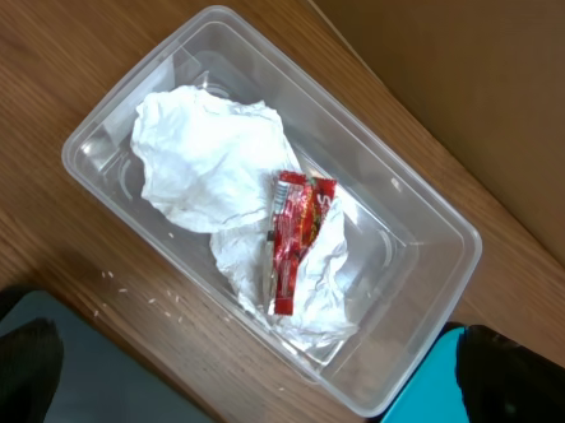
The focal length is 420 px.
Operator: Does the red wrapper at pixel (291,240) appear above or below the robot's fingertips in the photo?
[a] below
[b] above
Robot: b
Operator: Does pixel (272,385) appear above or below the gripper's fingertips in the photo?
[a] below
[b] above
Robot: a
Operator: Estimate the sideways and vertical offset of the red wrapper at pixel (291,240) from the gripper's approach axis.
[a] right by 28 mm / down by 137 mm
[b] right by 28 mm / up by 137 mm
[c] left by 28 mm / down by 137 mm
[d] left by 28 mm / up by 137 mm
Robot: a
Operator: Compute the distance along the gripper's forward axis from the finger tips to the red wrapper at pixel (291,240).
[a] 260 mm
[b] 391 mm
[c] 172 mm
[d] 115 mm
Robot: a
